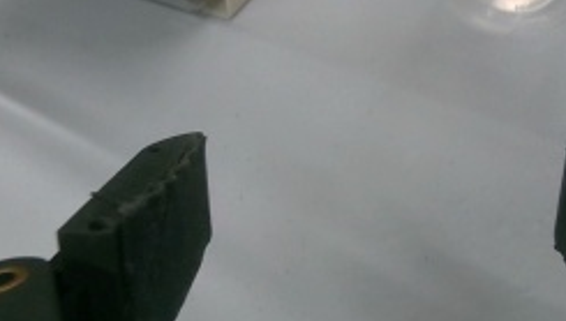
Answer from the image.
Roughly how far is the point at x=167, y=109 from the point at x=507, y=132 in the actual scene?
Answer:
Approximately 115 millimeters.
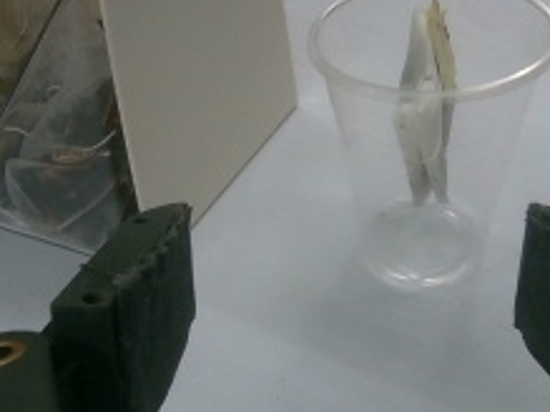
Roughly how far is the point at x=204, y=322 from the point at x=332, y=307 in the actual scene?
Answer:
Approximately 49 millimeters.
